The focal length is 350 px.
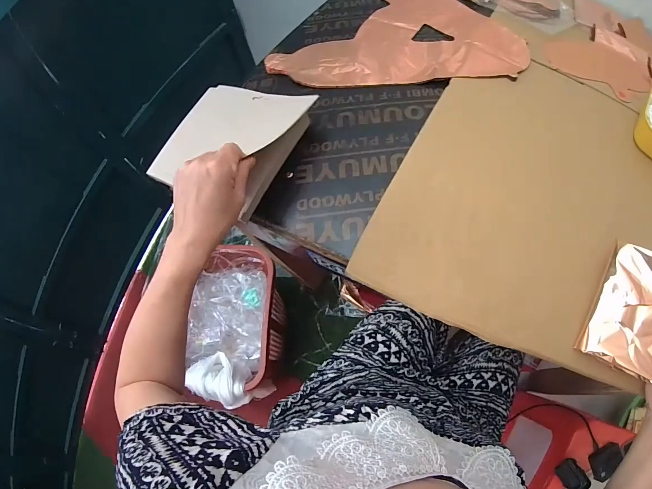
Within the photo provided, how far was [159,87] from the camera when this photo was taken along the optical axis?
1143 mm

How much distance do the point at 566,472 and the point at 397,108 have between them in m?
0.791

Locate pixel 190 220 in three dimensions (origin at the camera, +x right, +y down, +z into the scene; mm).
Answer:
(-131, -22, 313)

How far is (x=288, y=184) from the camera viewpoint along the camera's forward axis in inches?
17.22

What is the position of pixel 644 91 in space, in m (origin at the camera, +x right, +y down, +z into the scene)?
(0.552, -0.282, 0.371)

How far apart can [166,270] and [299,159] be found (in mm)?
224

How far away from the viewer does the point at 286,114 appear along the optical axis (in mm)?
406

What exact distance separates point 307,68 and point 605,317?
542 millimetres

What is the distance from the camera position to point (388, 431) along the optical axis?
27.0 cm

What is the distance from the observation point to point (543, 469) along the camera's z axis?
1.757 feet

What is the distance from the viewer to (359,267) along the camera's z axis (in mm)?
377

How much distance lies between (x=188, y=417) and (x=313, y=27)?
2.041 ft

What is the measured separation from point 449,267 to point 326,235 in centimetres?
14.5

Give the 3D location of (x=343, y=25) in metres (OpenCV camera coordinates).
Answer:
(0.012, -0.393, 0.535)

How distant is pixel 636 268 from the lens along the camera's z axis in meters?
0.257

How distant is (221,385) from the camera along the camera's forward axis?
0.791 metres

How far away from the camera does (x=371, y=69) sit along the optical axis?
1.551 ft
